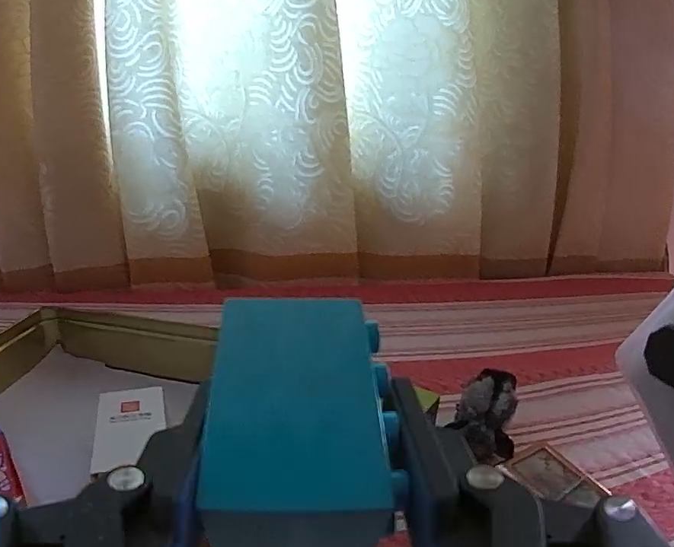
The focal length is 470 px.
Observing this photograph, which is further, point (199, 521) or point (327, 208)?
point (327, 208)

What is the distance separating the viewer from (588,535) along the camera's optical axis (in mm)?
66

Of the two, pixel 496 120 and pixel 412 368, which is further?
pixel 496 120

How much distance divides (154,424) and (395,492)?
0.181 metres

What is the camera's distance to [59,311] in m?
0.310

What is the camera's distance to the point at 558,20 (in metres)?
0.448

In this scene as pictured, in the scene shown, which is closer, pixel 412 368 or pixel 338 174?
pixel 412 368

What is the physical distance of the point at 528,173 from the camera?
1.704ft

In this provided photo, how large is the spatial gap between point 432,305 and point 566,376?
170 mm

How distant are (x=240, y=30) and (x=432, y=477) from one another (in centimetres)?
46.3

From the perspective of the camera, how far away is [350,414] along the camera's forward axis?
0.096 metres

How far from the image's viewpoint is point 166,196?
0.442m

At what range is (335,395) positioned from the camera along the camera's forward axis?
100 millimetres

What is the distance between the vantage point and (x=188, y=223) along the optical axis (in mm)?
460

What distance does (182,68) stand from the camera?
1.457 ft

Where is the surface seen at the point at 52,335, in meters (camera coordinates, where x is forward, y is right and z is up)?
(0.312, -0.220, -0.049)

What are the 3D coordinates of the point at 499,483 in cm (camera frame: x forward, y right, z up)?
(7.6, 3.1, -3.9)

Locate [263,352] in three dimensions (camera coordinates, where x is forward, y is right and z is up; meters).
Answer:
(0.108, -0.017, -0.019)

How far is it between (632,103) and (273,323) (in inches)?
24.03

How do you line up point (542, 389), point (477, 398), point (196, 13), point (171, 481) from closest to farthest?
point (171, 481) → point (477, 398) → point (542, 389) → point (196, 13)

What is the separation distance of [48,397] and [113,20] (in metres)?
0.344

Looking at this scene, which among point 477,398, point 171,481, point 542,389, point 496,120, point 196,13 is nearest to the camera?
point 171,481

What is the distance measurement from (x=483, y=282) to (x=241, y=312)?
47.2cm
